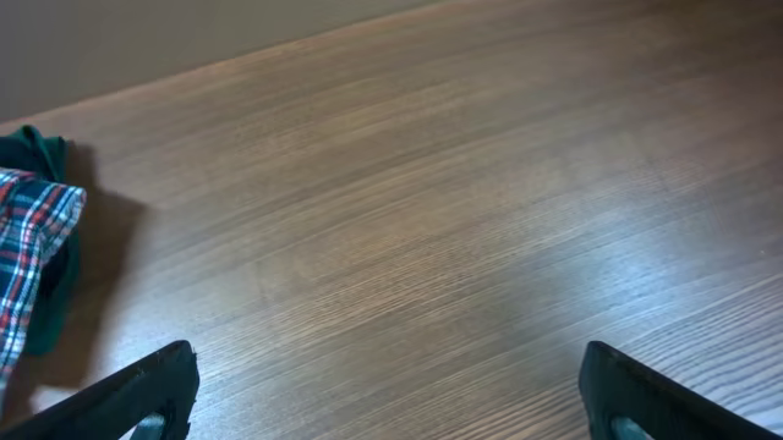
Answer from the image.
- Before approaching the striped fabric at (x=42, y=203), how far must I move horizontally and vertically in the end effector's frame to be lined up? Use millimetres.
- left 316 millimetres, then down 70 millimetres
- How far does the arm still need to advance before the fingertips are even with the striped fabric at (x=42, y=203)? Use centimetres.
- about 25.3 centimetres
